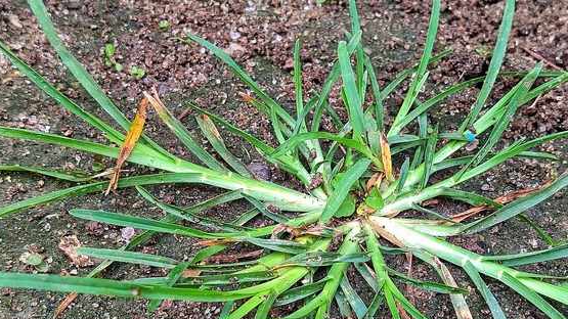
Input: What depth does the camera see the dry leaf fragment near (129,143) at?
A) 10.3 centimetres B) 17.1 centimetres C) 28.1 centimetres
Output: C
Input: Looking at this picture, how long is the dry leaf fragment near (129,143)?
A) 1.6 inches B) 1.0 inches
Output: A
